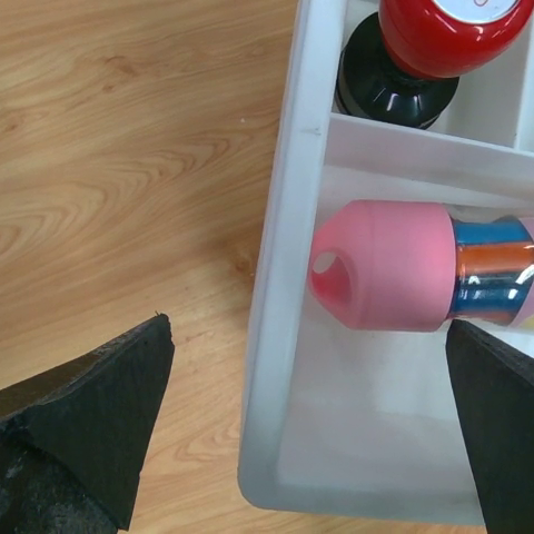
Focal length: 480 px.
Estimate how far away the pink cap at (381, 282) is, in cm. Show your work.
Real span ~ 4.0 cm
Opposite edges: (380, 328), (385, 201)
Span in pixels = sqrt((385 - 380)**2 + (328 - 201)**2) = 127 px
Distance from the camera = focal length * real span / span in pixels = 480 * 4.0 / 127 = 15.1 cm
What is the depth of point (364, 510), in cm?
14.6
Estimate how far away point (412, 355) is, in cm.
17.8
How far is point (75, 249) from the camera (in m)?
0.359
